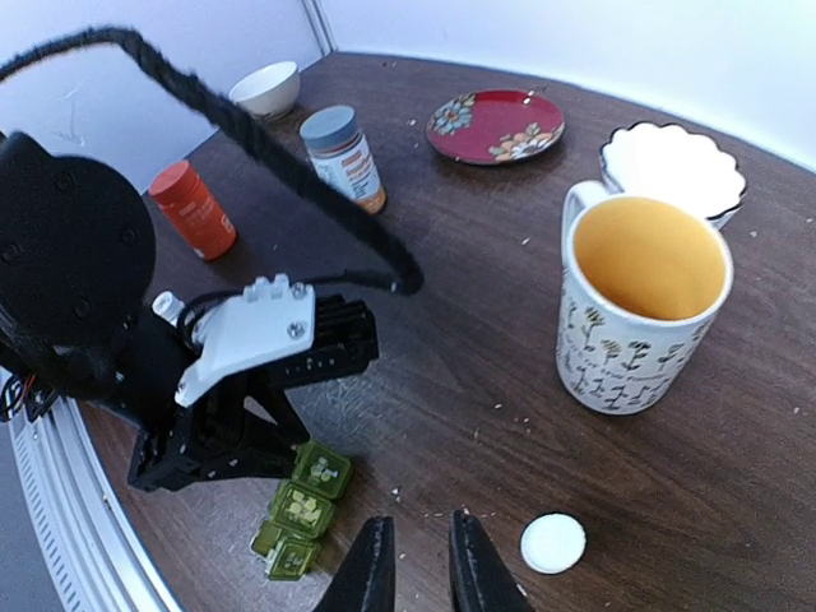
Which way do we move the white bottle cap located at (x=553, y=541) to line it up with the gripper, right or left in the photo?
Left

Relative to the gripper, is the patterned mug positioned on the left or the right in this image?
Right

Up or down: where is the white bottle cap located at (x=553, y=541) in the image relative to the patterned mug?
Down

